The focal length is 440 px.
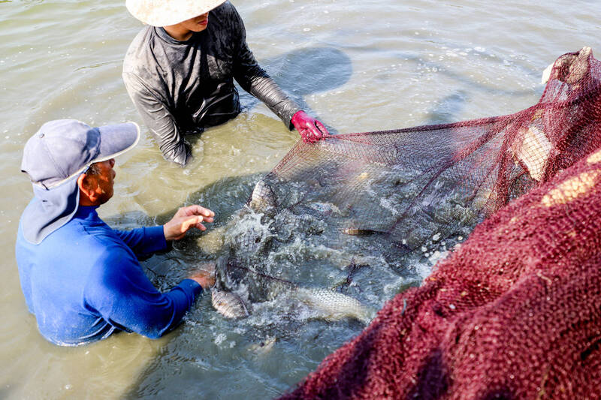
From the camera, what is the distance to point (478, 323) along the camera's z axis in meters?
1.33

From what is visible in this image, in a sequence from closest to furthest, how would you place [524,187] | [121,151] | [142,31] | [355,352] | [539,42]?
[355,352]
[121,151]
[524,187]
[142,31]
[539,42]

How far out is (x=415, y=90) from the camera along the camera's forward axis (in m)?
5.57

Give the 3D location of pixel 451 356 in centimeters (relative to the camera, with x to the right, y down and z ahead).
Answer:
(46, 48, 134)

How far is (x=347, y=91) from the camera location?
5.61 m

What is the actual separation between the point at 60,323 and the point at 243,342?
3.61 feet

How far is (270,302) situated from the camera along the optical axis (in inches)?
119

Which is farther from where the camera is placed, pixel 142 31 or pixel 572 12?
pixel 572 12

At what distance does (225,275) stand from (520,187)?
2.18 meters

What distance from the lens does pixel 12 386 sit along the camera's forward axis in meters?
2.67

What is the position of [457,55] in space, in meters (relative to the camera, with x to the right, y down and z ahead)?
(2.19, -2.02, 6.19)

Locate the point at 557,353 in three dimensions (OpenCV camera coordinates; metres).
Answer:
(0.74, 0.44, 1.28)

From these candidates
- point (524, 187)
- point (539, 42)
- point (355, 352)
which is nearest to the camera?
point (355, 352)

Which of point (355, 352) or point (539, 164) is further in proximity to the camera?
point (539, 164)

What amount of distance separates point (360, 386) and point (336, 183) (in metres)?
2.41

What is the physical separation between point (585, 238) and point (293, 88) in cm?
466

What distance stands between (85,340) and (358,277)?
1.85 meters

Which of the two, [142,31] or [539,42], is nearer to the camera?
[142,31]

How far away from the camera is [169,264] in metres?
3.45

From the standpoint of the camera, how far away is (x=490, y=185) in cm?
331

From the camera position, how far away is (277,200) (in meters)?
3.64

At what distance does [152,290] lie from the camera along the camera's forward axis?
8.63 ft

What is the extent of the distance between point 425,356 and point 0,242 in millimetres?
3603
